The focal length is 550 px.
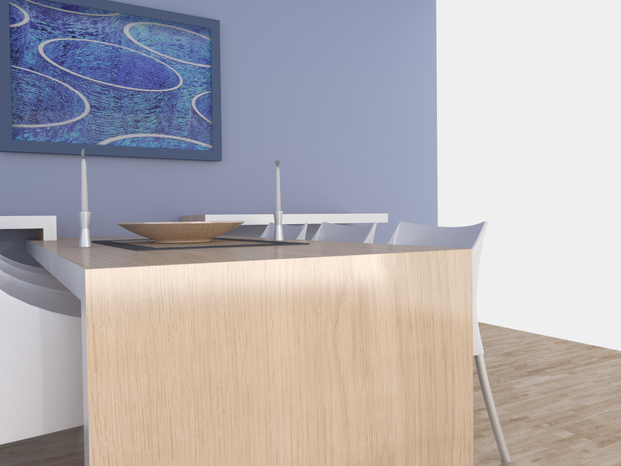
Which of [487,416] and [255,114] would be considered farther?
[255,114]

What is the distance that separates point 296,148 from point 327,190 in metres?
0.39

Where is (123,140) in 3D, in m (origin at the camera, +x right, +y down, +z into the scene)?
(-1.11, -0.55, 3.23)

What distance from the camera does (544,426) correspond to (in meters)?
2.09

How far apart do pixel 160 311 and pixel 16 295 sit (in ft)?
2.11

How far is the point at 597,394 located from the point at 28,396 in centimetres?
234

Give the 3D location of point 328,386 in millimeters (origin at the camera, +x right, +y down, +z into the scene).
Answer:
(42, 362, 1285)

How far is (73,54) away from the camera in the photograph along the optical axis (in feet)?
10.1

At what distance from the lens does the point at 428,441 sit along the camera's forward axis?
1.44m

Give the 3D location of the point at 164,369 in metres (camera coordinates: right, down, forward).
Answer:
(-0.29, 0.27, 1.09)

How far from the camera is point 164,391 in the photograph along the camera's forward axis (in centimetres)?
109

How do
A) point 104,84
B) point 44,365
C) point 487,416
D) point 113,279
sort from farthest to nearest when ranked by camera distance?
point 104,84 → point 487,416 → point 44,365 → point 113,279

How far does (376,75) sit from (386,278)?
3.18m

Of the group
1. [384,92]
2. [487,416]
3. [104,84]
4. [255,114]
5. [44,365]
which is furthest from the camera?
[384,92]

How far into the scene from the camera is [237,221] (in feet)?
6.92

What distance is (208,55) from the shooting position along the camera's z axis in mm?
3483

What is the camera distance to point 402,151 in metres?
4.37

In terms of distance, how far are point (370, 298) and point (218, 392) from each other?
0.43 metres

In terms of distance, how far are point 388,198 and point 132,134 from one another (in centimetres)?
200

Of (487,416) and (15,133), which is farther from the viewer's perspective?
(15,133)

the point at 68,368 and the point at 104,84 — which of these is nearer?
the point at 68,368

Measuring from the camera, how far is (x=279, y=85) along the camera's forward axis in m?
3.81

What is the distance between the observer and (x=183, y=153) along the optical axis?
341 centimetres
